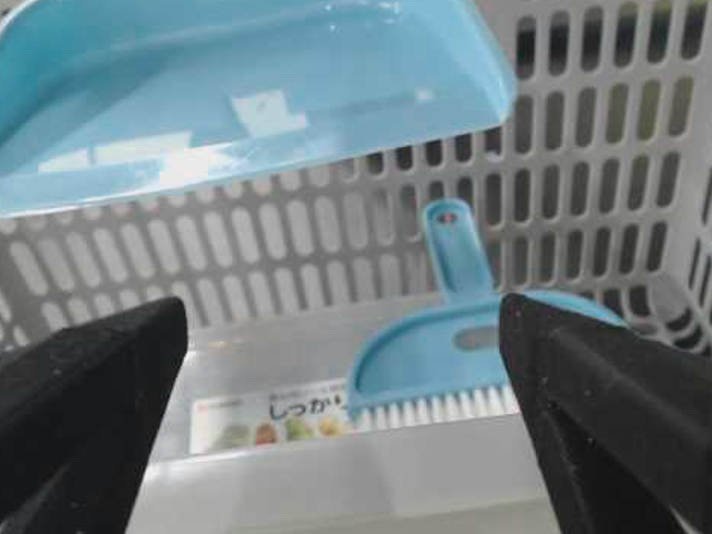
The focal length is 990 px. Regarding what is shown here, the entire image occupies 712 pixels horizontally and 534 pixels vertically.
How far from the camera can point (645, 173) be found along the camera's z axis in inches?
19.07

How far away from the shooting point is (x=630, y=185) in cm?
49.0

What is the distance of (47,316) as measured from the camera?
0.51 m

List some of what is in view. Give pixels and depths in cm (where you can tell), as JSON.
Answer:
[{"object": "dustpan", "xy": [225, 55]}, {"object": "blue hand brush", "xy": [453, 345], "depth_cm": 39.8}, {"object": "clear lidded container", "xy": [270, 430]}]

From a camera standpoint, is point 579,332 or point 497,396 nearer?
point 579,332

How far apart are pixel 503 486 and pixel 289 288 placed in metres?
0.33

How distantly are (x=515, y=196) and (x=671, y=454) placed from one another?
1.319ft

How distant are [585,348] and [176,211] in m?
0.38

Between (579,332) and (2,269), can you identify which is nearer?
(579,332)

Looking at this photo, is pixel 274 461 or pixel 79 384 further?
pixel 274 461

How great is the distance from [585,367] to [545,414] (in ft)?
0.07

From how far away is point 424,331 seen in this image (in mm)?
408

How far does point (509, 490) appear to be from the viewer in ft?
0.61

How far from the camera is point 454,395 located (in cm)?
37.9

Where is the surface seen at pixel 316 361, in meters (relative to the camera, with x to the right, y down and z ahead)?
(-0.019, 0.046, 0.478)

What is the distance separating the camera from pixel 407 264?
1.618 feet

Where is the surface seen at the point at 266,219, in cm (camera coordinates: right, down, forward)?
(-4.4, -2.4, 48.8)

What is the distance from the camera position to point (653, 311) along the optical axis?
49.0 cm
